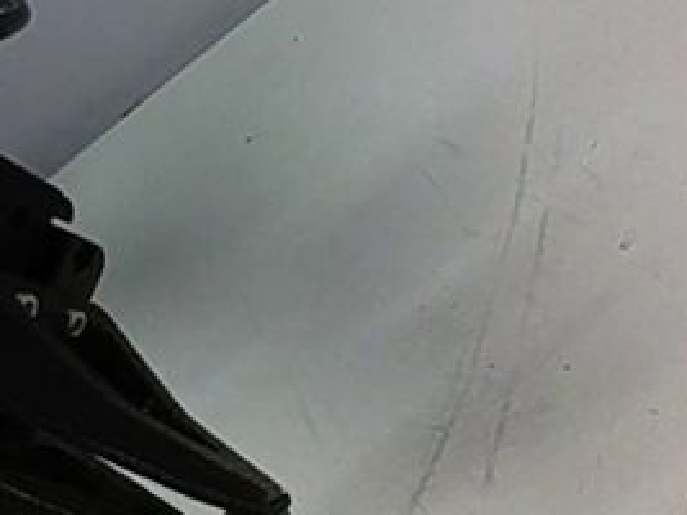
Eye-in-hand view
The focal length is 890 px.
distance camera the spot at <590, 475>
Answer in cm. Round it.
35

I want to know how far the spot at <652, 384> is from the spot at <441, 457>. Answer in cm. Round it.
10

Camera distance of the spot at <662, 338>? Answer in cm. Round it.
37

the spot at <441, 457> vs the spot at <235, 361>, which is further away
spot at <235, 361>

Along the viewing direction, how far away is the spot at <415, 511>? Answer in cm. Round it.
38

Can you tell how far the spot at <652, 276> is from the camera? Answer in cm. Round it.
39

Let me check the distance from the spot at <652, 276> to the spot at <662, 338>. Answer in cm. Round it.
3

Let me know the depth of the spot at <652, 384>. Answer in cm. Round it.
36

